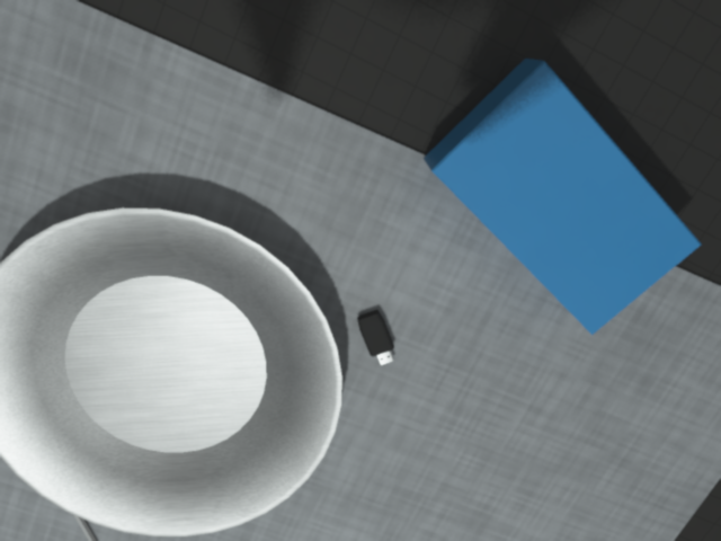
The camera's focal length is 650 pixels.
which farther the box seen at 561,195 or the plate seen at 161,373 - The plate.
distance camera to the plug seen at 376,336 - 0.321 m.
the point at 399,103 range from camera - 0.291 m.
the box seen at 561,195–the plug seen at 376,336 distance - 0.111 m.
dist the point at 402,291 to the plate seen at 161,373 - 0.129 m.
